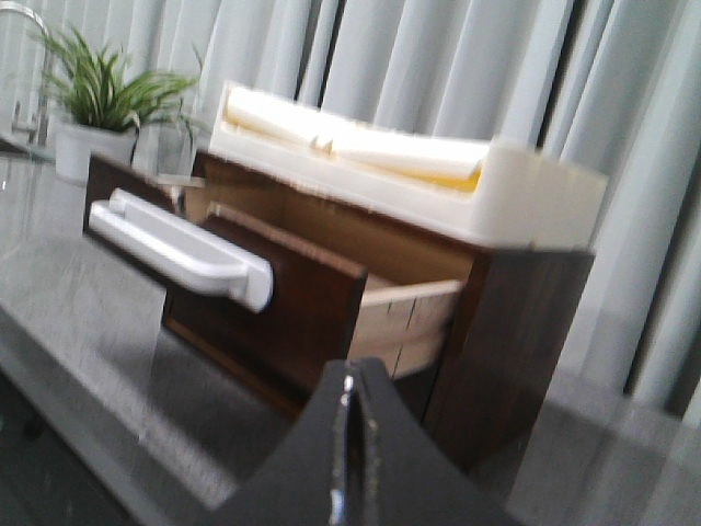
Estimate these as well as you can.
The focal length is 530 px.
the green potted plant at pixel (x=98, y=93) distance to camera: 116.3 cm
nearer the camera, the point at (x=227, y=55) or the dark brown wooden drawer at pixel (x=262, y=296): the dark brown wooden drawer at pixel (x=262, y=296)
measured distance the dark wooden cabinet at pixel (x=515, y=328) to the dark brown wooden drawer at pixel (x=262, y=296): 22.2 cm
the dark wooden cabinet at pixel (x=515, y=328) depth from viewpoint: 44.0 cm
